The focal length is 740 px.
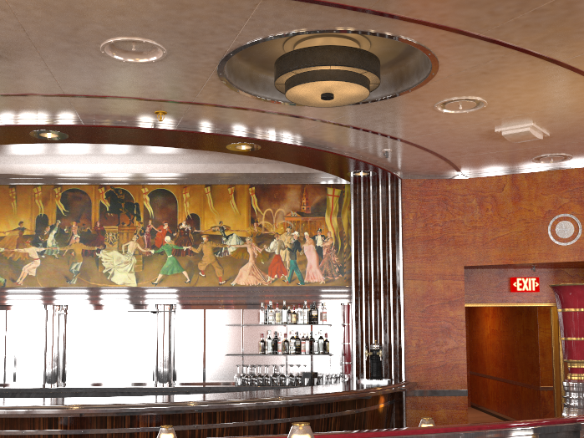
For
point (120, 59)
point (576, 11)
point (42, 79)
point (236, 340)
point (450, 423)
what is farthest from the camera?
point (236, 340)

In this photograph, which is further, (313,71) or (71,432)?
(71,432)

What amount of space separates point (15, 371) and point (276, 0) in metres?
6.90

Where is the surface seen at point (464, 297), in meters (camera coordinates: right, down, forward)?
(2.14, 0.97, 9.18)

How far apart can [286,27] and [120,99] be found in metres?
2.01

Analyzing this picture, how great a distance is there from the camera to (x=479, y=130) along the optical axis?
733cm

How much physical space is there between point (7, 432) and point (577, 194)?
6.67m

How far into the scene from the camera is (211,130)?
23.5 feet

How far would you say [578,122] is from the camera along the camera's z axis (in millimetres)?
7054

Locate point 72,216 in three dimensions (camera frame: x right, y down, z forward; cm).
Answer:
(-283, -4, 956)

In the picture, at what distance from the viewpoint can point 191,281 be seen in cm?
946

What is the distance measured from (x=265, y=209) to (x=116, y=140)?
2.72 metres

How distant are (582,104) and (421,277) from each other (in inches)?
132

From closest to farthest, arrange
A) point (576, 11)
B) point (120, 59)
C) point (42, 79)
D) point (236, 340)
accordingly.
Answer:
point (576, 11) < point (120, 59) < point (42, 79) < point (236, 340)

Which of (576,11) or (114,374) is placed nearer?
(576,11)

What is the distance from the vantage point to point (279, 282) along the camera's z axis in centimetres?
947

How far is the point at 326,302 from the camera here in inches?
371

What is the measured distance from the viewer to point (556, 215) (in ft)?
29.0

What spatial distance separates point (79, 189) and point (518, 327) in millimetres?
7592

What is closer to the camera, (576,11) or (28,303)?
(576,11)

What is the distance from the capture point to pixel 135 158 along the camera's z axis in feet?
30.5

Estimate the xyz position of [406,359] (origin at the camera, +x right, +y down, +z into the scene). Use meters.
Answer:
(1.41, 1.73, 9.06)

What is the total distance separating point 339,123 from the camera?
703cm
